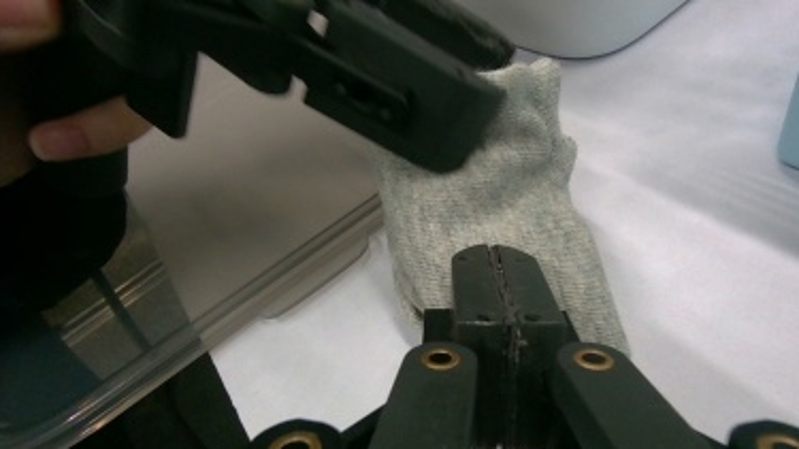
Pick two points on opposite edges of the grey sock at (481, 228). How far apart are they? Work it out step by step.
Physical size ≈ 4.3 cm
Edge pixels: (390, 250), (573, 206)
Apparent size = √((573 - 390)² + (250 - 206)²) = 188 px
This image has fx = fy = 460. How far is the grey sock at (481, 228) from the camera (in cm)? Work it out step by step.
Depth = focal length × physical size / apparent size = 460 × 4.3 / 188 = 10.5 cm
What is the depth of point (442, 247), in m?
0.101
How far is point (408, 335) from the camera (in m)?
0.135
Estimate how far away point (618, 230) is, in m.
0.139
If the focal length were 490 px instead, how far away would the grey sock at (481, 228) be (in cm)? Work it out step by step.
Depth = focal length × physical size / apparent size = 490 × 4.3 / 188 = 11.2 cm
